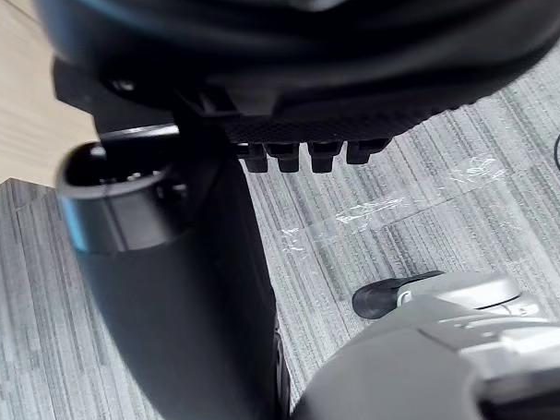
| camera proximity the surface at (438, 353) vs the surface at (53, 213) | the surface at (438, 353) |
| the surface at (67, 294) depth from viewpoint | 82.3 centimeters |
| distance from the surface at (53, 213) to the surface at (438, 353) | 109.7 centimeters |
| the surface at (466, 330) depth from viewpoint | 8.4 centimeters |
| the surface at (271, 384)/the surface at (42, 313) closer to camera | the surface at (271, 384) |
